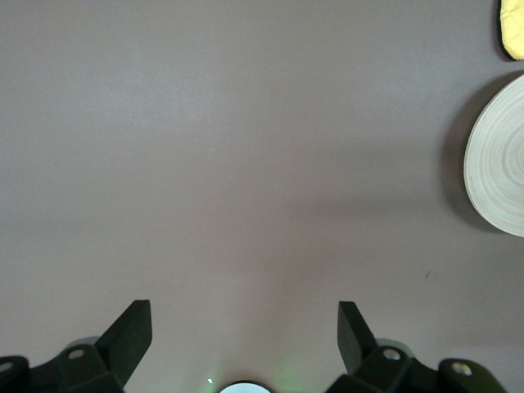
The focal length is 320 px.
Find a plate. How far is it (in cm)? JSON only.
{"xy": [494, 160], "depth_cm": 56.9}
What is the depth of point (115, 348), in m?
0.117
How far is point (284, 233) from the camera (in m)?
0.620
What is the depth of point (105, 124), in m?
0.569
